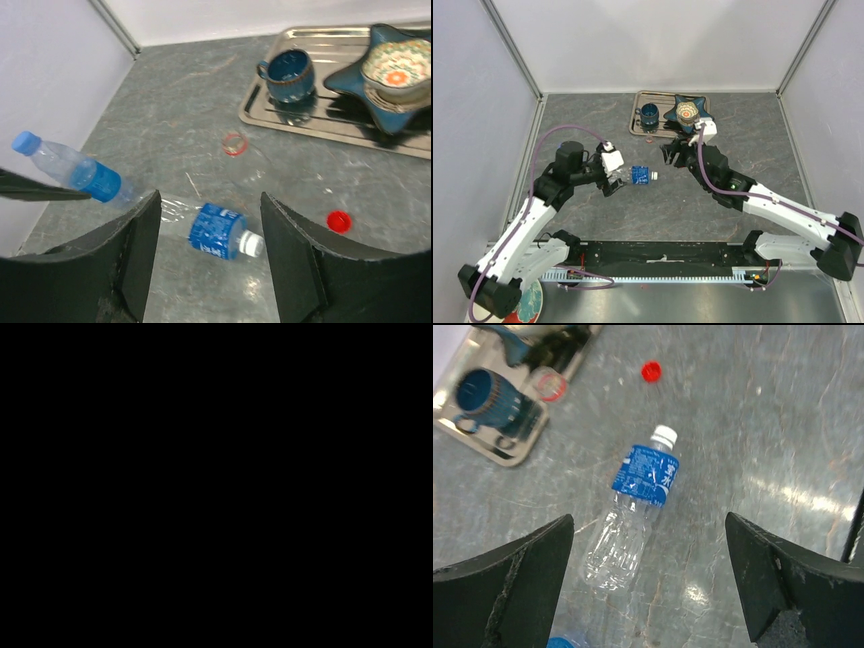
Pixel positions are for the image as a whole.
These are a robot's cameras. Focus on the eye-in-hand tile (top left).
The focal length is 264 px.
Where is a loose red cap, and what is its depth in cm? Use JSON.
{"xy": [339, 221], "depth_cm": 35.3}
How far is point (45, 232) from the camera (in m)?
0.59
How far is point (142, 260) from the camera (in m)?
0.11
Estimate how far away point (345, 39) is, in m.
0.50
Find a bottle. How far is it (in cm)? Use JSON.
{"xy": [219, 232], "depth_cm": 35.9}
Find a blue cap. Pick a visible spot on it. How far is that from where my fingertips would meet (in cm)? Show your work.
Where the fingertips would meet: at (210, 198), depth ≈ 14.9 cm
Blue cap: at (25, 142), depth ≈ 36.2 cm
Ahead = object depth - fingertip depth = 36.2 - 14.9 = 21.3 cm
Right of the fingertips ≈ -26.0 cm
Down from the fingertips ≈ -4.8 cm
Distance = sqrt(ahead^2 + right^2 + down^2) = sqrt(21.3^2 + (-26.0)^2 + (-4.8)^2) = 34.0 cm
